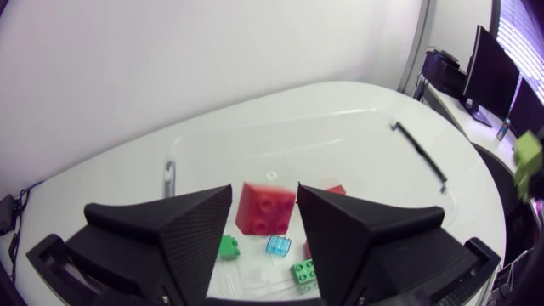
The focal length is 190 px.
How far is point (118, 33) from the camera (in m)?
0.277
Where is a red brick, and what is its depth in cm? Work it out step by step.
Pixel: (265, 208)
Endpoints: (238, 206), (290, 216)
Size in the image = sqrt((290 - 238)^2 + (216 - 206)^2) = 53 px
True size: about 2.9 cm
Depth = focal length * true size / size in the image = 190 * 2.9 / 53 = 10.4 cm
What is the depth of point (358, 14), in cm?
58.8
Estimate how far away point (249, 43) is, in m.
0.475
